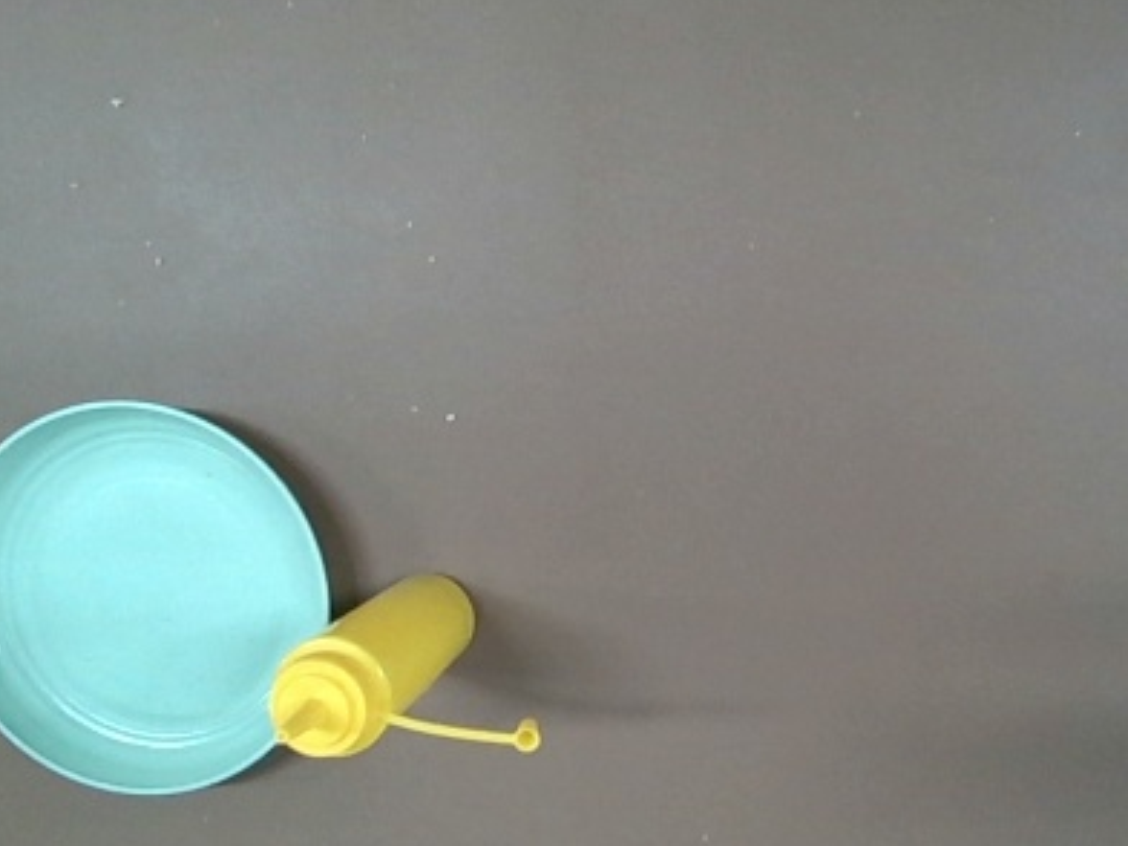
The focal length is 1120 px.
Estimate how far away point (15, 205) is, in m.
0.549
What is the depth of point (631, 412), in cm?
54.2
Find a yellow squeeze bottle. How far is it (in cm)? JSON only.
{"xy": [352, 683], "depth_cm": 41.0}
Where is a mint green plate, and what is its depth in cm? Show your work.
Location: (133, 576)
Edges: (52, 770), (202, 421)
Size in pixels = sqrt((202 - 52)**2 + (770 - 421)**2) = 380 px
Physical size ~ 19.7 cm
Distance from the camera = focal length * physical size / size in pixels = 1120 * 19.7 / 380 = 58.1 cm
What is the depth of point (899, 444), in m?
0.536
